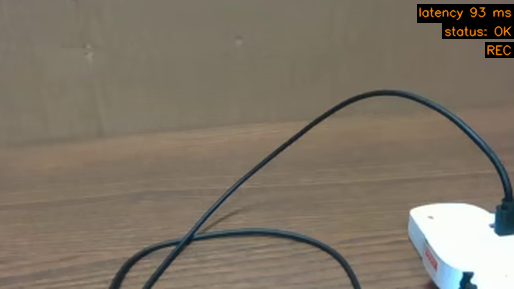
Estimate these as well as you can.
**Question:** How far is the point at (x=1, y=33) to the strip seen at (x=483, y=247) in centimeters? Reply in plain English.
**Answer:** Roughly 57.2 centimeters.

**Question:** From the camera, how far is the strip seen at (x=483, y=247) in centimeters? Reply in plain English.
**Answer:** It's roughly 30.5 centimeters from the lens.

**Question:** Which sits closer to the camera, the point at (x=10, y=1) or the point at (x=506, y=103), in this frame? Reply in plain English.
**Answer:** The point at (x=10, y=1) is nearer the lens.

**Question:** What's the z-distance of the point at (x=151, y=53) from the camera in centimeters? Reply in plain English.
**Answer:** Estimated at 59.3 centimeters.

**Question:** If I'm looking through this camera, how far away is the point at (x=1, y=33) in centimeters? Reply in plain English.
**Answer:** About 57.0 centimeters.

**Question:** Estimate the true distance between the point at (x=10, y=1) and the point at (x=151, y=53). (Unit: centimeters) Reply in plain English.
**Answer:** Looks like 18.3 centimeters.

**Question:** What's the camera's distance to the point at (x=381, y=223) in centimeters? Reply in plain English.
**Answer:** 42.7 centimeters.

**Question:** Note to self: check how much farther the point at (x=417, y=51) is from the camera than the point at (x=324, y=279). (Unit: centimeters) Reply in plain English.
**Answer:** Estimated 25.0 centimeters.

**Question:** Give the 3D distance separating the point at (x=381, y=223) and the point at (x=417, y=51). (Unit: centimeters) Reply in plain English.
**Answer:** Somewhere around 28.1 centimeters.

